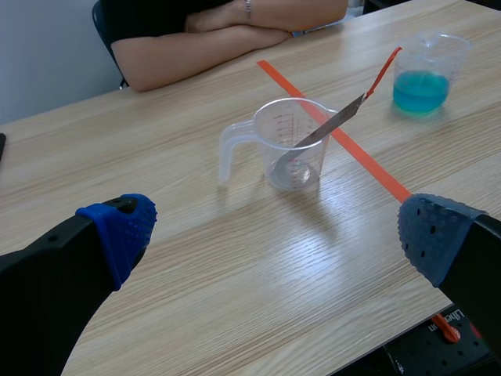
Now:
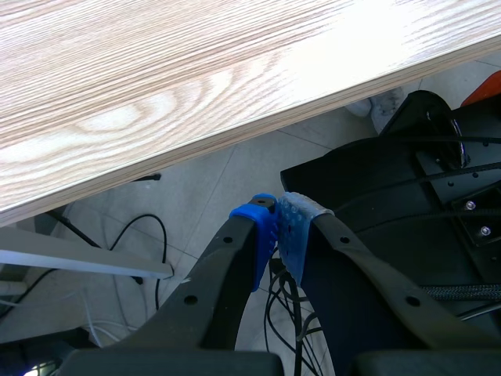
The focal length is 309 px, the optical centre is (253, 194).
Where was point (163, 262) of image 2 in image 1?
out of view
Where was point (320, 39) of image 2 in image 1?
[258, 363]
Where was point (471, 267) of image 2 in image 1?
out of view
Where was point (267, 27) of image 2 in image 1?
[226, 354]
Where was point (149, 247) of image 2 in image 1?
out of view
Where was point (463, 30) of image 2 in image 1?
[338, 354]
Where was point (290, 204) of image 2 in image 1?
on the gripper
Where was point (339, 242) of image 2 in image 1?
on the gripper
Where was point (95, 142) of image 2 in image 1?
out of view
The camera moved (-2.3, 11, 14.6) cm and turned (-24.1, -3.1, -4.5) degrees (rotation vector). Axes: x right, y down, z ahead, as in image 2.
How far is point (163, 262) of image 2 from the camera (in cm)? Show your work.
In image 1: out of view, so can't triangulate
Depth ~ 89.3 cm
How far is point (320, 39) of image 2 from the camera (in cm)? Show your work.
In image 1: (258, 363)
Lens distortion: small
Without the rotation = (258, 363) rotated by (24.1, 3.1, 4.5) degrees = (266, 219)
Disparity in y = 219 - 39 = 180 px
Pixels from centre = 219 - 194 = 25 px
Depth = (focal length * move down - pixels from centre * move ahead) / disparity = (309 * 11 - 25 * 14.6) / 180 = (3399 - 365) / 180 = 3034 / 180 = 16.9 cm
